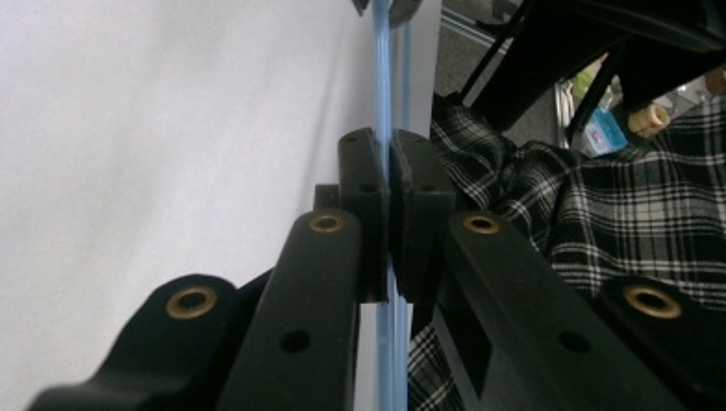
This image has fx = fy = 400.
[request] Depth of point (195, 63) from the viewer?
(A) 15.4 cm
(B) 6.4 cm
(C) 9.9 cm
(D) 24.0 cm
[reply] (D) 24.0 cm
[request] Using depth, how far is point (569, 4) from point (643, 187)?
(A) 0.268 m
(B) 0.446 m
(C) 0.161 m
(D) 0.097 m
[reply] (C) 0.161 m
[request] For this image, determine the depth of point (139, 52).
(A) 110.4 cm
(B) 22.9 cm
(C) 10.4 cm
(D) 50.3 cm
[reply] (B) 22.9 cm
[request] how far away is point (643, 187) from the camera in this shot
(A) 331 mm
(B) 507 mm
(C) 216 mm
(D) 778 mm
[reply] (A) 331 mm
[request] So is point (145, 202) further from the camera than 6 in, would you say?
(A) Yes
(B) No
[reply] (A) Yes
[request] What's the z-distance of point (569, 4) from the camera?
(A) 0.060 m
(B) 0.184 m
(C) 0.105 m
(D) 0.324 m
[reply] (D) 0.324 m
